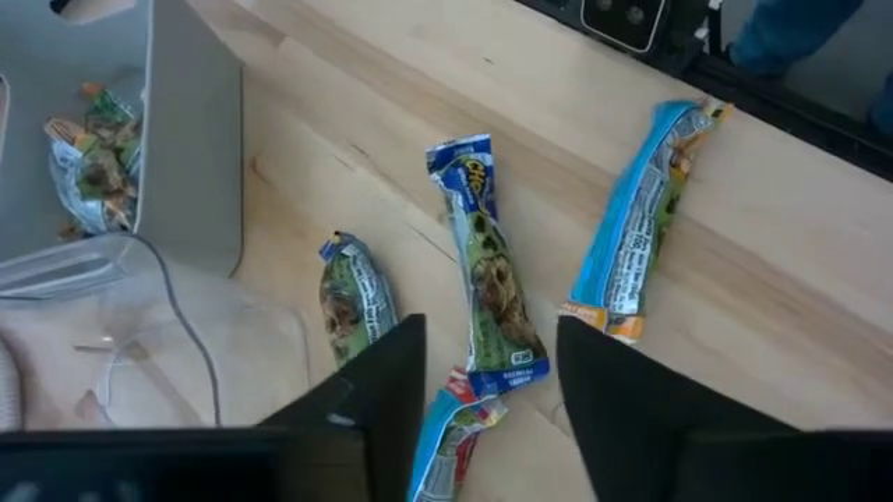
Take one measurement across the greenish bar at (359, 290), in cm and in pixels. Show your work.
Real size: about 3.7 cm
Endpoints: (321, 303), (387, 281)
Size in the image = sqrt((387 - 321)^2 + (303 - 281)^2) = 70 px
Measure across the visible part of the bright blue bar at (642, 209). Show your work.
Real size: about 3.1 cm
Endpoints: (610, 196), (670, 221)
Size in the image = sqrt((670 - 610)^2 + (221 - 196)^2) = 65 px
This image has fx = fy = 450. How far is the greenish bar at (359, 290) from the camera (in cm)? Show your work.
Depth = focal length * real size / size in the image = 450 * 3.7 / 70 = 23.8 cm
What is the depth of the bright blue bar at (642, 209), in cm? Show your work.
Depth = focal length * real size / size in the image = 450 * 3.1 / 65 = 21.5 cm
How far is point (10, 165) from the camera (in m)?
0.279
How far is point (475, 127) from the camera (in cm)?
26.4
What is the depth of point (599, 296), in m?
0.212
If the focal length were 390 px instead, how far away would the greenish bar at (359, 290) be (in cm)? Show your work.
Depth = focal length * real size / size in the image = 390 * 3.7 / 70 = 20.6 cm
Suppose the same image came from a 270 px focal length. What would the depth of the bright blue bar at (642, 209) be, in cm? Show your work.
Depth = focal length * real size / size in the image = 270 * 3.1 / 65 = 12.9 cm
